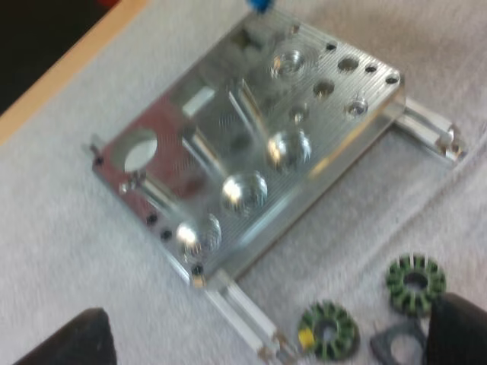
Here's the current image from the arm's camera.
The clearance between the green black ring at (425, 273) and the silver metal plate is 9 cm.
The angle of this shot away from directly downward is 34 deg.
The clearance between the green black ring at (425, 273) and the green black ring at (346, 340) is 3 cm.
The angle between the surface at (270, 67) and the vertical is 89 deg.
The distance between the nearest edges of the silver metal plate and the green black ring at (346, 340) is 7 cm.
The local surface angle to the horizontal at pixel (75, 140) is 0 deg.
